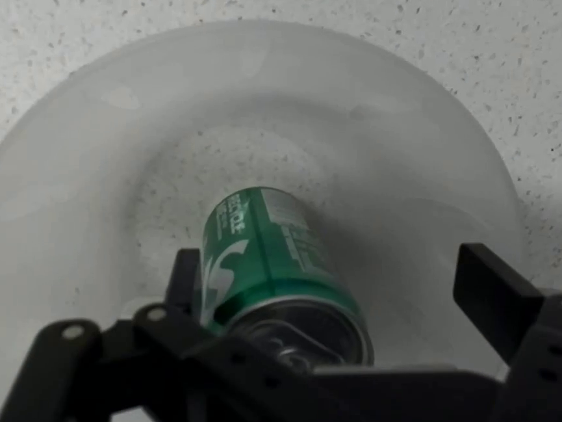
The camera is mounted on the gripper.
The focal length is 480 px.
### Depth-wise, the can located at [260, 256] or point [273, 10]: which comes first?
The can located at [260, 256].

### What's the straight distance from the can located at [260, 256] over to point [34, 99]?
Approximately 5.3 inches.

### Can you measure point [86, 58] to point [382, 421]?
Approximately 7.7 inches.

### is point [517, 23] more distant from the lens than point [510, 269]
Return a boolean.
True

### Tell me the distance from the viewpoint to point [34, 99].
Approximately 8.4 inches.

